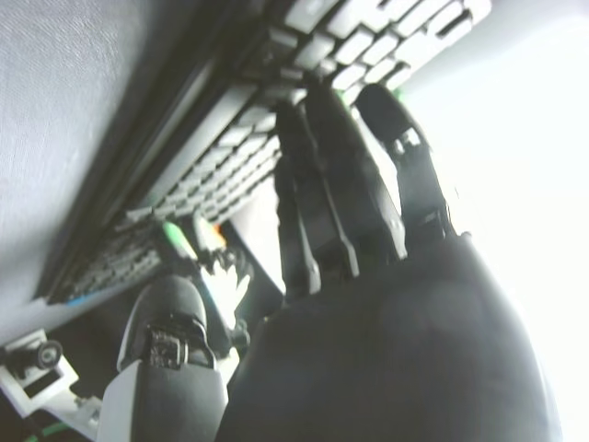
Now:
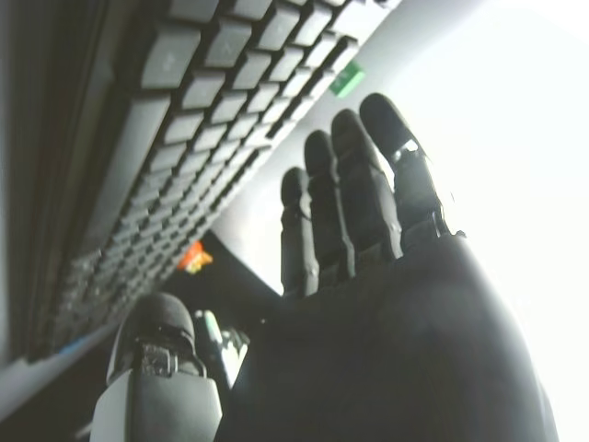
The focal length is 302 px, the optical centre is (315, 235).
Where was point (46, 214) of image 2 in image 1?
[125, 163]
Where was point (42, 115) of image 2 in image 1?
[155, 80]
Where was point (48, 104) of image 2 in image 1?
[163, 72]
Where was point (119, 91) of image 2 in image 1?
[223, 73]
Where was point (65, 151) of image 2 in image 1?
[165, 113]
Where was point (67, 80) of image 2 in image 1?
[188, 57]
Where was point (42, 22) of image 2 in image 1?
[186, 9]
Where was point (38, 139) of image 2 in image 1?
[143, 99]
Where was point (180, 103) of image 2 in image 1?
[263, 92]
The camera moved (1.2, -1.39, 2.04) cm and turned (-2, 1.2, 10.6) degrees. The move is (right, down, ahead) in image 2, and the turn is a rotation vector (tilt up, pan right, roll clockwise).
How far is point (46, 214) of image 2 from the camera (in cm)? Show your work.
Match in image 1: (125, 163)
Lens distortion: small
With the camera's turn undone = (125, 163) rotated by (2, -1.2, -10.6) degrees = (103, 188)
Shift in x = 103 - 46 = 57 px
Pixels from centre = 103 - 315 = -212 px
Depth = (focal length * move right - pixels from centre * move ahead) / shift = (302 * 1.2 - (-212) * 2.04) / 57 = (362.4 - (-432.48)) / 57 = 794.88 / 57 = 13.9 cm
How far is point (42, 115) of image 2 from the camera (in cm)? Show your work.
Match in image 1: (155, 80)
Lens distortion: small
With the camera's turn undone = (155, 80) rotated by (2, -1.2, -10.6) degrees = (116, 98)
Shift in x = 116 - 42 = 74 px
Pixels from centre = 116 - 315 = -199 px
Depth = (focal length * move right - pixels from centre * move ahead) / shift = (302 * 1.2 - (-199) * 2.04) / 74 = (362.4 - (-405.96)) / 74 = 768.36 / 74 = 10.4 cm
